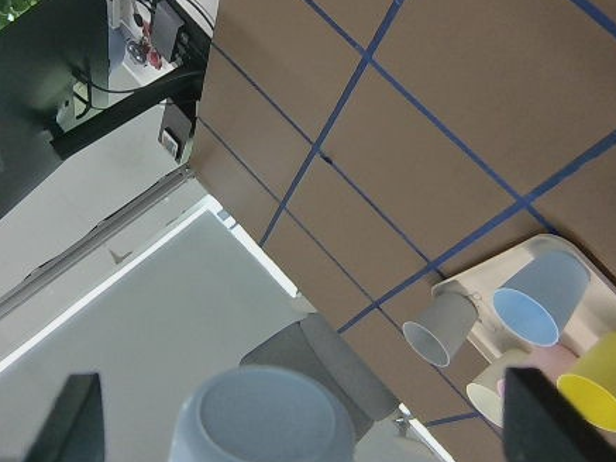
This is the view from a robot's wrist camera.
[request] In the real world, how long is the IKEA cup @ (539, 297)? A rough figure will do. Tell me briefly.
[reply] Best guess, 10 cm.
